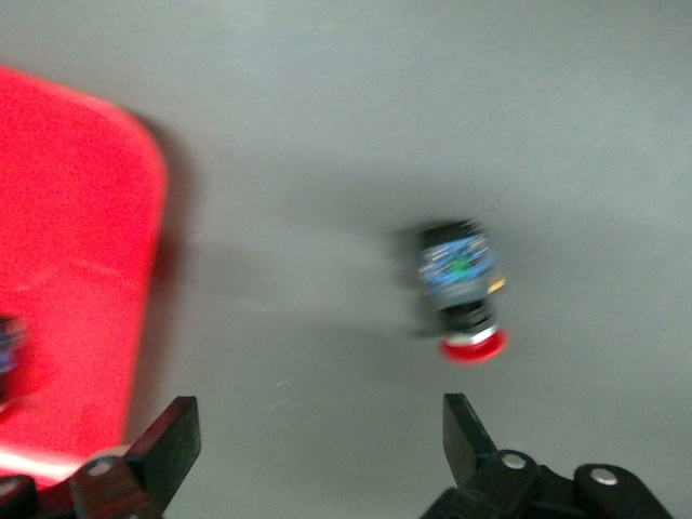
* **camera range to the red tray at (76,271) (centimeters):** 26.5
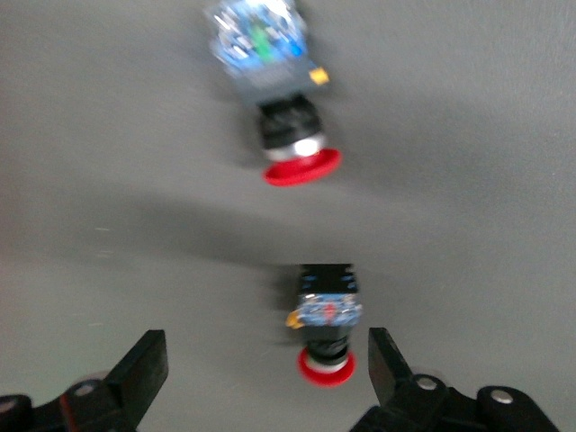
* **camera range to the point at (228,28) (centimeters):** 13.7
